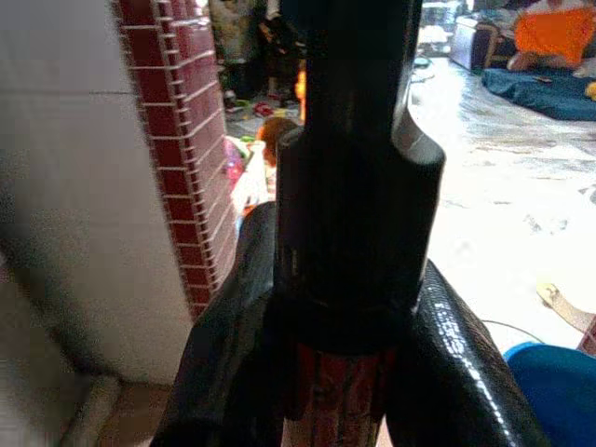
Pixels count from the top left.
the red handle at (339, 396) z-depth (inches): 2.6
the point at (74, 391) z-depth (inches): 31.8
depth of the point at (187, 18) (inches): 20.8
